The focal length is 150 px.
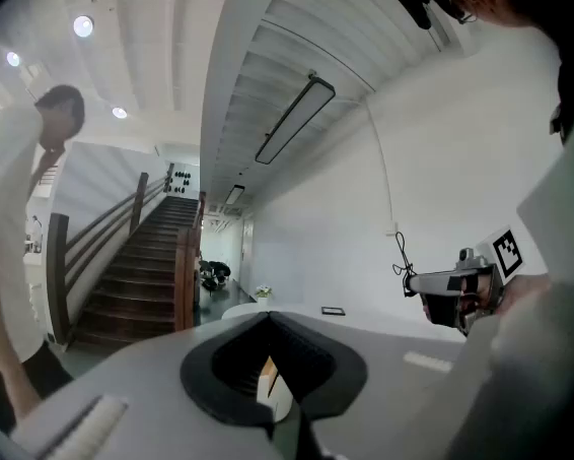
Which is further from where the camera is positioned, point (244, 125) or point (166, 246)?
point (166, 246)

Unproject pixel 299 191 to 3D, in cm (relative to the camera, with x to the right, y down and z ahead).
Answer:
(17.6, -52.7, 207.1)

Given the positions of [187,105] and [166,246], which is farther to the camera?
[187,105]

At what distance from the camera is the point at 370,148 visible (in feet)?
3.866

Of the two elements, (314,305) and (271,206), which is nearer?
(314,305)

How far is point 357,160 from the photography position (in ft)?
4.259

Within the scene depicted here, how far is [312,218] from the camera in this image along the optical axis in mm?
1775

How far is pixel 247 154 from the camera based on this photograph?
2210 mm

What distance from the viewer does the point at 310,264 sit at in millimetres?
1698

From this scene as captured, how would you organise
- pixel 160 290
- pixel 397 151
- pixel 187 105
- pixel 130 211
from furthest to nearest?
pixel 187 105, pixel 130 211, pixel 160 290, pixel 397 151

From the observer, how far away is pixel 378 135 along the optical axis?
1103mm

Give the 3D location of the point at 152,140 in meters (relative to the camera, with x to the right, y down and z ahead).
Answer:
(-4.649, -3.296, 3.824)

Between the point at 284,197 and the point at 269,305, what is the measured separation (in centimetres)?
177.4

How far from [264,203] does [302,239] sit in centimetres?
161.7

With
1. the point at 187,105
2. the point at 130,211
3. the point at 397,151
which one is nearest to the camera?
the point at 397,151

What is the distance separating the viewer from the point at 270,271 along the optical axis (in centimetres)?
255.8

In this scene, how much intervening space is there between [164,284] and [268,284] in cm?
163.1

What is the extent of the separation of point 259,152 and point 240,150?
2.050 feet

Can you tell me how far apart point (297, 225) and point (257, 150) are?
126.6cm

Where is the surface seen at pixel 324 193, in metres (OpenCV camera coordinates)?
(0.408, -0.401, 1.656)

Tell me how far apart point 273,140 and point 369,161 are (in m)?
0.933

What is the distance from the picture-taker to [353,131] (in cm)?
134.1

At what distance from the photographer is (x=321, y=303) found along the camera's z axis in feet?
4.769
